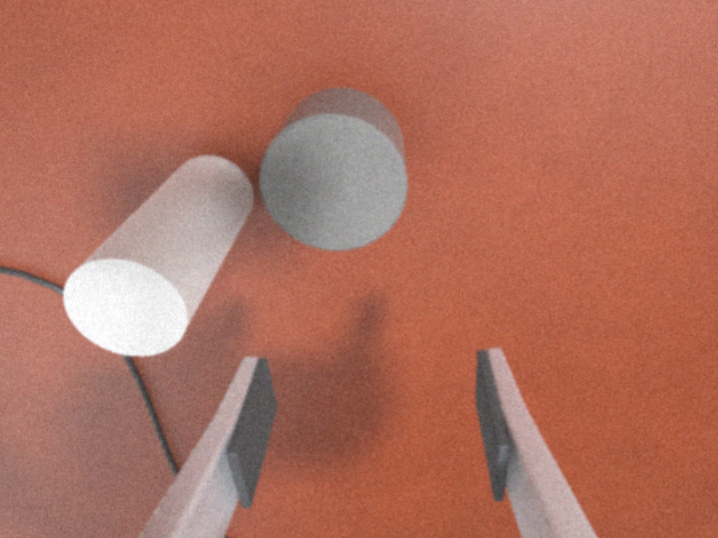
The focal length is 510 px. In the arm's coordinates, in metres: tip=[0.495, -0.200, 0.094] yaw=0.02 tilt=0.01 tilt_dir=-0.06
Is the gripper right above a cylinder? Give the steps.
Cylinder: at (335, 170)
Going straight down, the gripper lands at: (378, 218)
Offset right in the picture ≈ -0.012 m
Offset up in the picture ≈ 0.040 m
Picture right, in the arm's axes = (cos(yaw), sin(yaw)) = (cos(0.02), sin(0.02)) = (1.000, 0.020)
Picture up, in the arm's axes = (-sin(yaw), cos(yaw)) = (-0.020, 1.000)
Move = offset right × picture right + offset up × picture up = -0.012 × (1.000, 0.020) + 0.040 × (-0.020, 1.000) = (-0.013, 0.040) m
Goal = tip + move = (0.495, -0.200) + (-0.013, 0.040) = (0.482, -0.160) m
Length of the move = √((-0.013)² + 0.040²) = 0.042 m
Lined up (within 0.02 m)? 0.042 ≥ 0.02, so no
